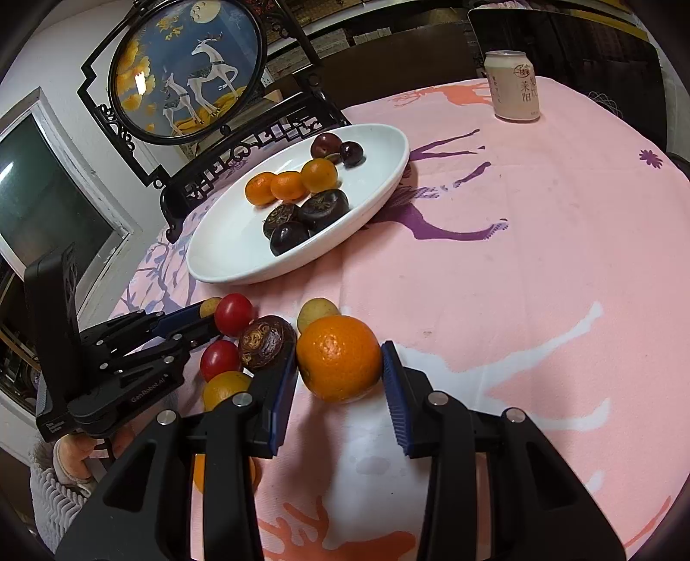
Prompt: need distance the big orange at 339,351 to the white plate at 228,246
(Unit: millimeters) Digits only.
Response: 222

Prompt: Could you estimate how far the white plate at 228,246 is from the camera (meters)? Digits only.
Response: 0.278

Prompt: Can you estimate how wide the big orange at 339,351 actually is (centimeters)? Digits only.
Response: 3.7

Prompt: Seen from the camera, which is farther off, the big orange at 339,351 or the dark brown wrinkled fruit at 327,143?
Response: dark brown wrinkled fruit

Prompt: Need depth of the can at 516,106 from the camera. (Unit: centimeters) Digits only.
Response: 20.9

